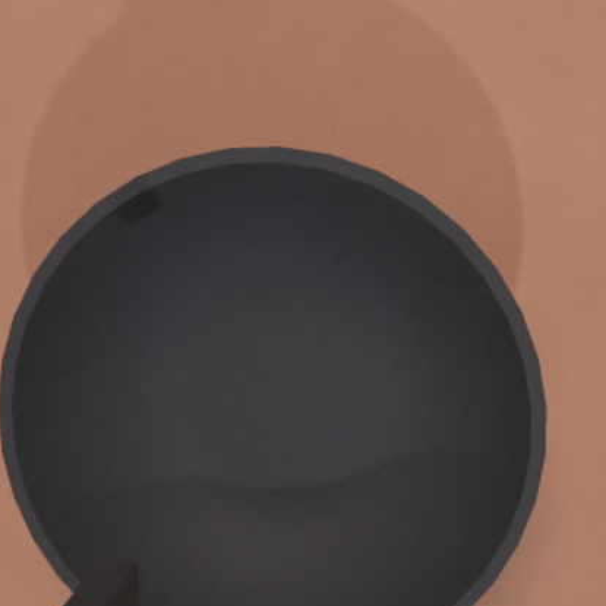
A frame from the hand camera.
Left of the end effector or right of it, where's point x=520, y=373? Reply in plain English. Right!
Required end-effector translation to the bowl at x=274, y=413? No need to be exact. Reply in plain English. Roughly 3 centimeters left, 1 centimeter up and 7 centimeters forward.
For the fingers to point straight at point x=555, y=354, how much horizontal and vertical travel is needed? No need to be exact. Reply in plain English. Move the gripper 3 centimeters right and 3 centimeters up.
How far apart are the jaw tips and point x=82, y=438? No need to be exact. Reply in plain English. Something like 10 centimeters.
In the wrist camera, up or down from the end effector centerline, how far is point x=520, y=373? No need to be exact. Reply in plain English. Target offset 3 centimeters up.
